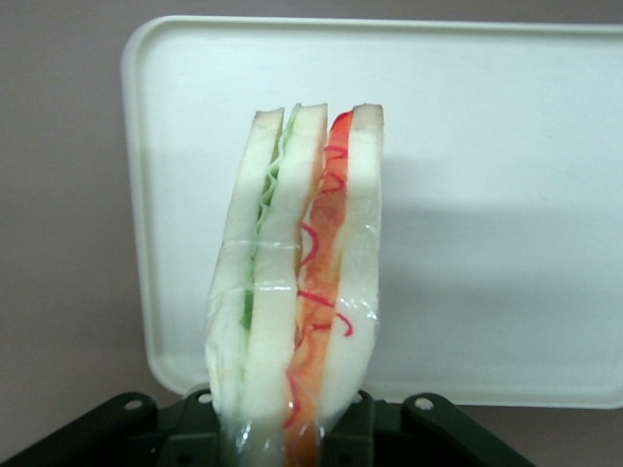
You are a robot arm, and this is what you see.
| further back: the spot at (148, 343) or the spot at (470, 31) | The spot at (148, 343). |
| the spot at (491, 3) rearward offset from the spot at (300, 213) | 126 mm. |
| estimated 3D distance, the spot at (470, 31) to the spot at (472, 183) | 98 mm. |
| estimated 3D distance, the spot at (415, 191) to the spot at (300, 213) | 173 mm. |
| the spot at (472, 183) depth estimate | 279 mm. |
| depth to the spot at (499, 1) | 253 mm. |
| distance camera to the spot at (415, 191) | 282 mm. |
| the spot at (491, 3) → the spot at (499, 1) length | 5 mm. |
